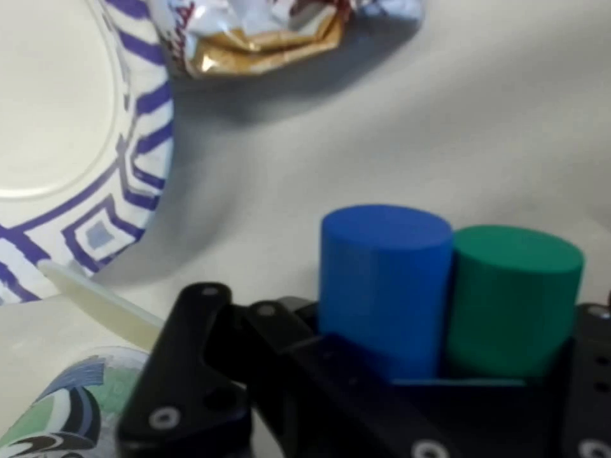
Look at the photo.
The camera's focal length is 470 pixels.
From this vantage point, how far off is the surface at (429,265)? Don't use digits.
eleven centimetres
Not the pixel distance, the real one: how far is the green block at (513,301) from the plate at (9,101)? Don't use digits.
eighteen centimetres
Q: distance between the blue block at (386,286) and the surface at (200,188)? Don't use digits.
eleven centimetres
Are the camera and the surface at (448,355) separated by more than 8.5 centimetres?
yep
